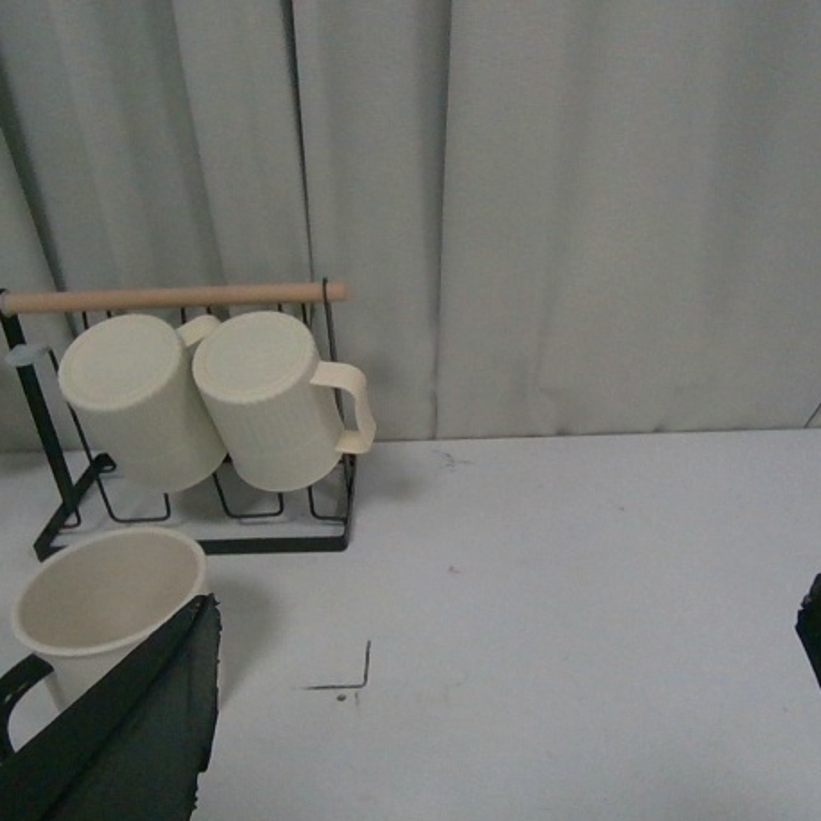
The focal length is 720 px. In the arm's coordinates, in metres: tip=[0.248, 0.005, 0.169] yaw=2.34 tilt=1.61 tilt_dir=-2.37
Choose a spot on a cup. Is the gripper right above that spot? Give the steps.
Cup: at (108, 601)
Spot straight below the gripper: below the image
Offset right in the image ≈ -0.193 m
Offset up in the image ≈ 0.231 m
Image right, in the arm's axes = (cos(yaw), sin(yaw)) = (cos(2.34), sin(2.34)) = (-0.696, 0.718)
Image up, in the arm's axes = (-sin(yaw), cos(yaw)) = (-0.718, -0.696)
Move = offset right * image right + offset up * image up = -0.193 * (-0.696, 0.718) + 0.231 * (-0.718, -0.696) = (-0.032, -0.299) m
Target = tip + move = (0.248, 0.005) + (-0.032, -0.299) = (0.216, -0.294) m
Distance to move = sqrt((-0.032)^2 + (-0.299)^2) = 0.301 m
Lined up (within 0.02 m)? 0.301 >= 0.02, so no
